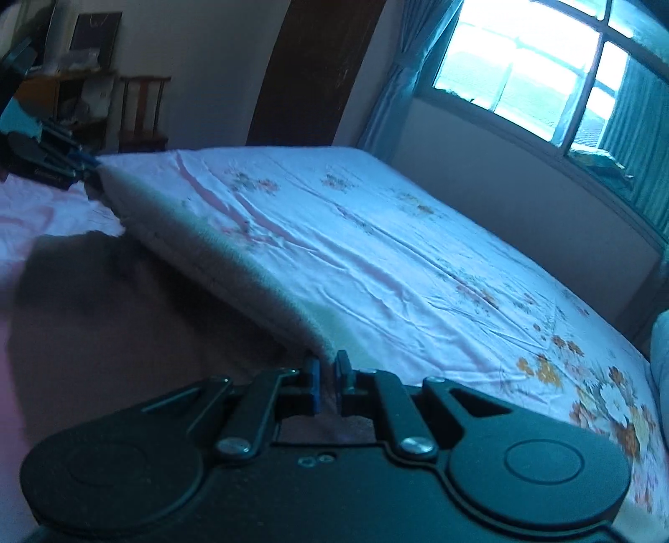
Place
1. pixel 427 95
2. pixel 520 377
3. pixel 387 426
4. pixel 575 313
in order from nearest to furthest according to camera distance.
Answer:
pixel 387 426 → pixel 520 377 → pixel 575 313 → pixel 427 95

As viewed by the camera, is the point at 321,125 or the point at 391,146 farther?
the point at 321,125

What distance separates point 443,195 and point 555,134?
736 mm

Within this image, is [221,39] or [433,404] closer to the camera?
[433,404]

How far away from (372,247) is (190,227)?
1.481 ft

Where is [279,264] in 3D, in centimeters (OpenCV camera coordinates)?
(-7.1, -2.9, 44.7)

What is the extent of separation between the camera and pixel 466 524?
35 millimetres

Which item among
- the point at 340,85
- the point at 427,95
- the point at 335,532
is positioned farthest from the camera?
the point at 340,85

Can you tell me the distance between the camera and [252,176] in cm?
68.1

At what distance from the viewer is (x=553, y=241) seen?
120.4cm

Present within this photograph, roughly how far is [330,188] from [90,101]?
166.6 cm

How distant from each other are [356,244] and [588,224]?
131.3cm

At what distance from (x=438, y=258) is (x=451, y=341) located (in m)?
0.267

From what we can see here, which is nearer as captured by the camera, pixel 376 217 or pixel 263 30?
pixel 376 217

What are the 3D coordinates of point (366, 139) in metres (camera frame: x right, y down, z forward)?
(0.200, -0.761, 1.505)

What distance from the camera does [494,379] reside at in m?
0.372

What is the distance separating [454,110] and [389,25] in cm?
68.3

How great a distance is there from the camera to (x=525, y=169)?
1217mm

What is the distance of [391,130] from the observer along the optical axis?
150.1 cm

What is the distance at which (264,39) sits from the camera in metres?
1.770

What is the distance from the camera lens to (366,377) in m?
0.097

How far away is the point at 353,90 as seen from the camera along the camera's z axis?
163.2cm

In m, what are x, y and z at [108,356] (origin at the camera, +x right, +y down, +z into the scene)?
(-0.184, 0.061, 0.208)
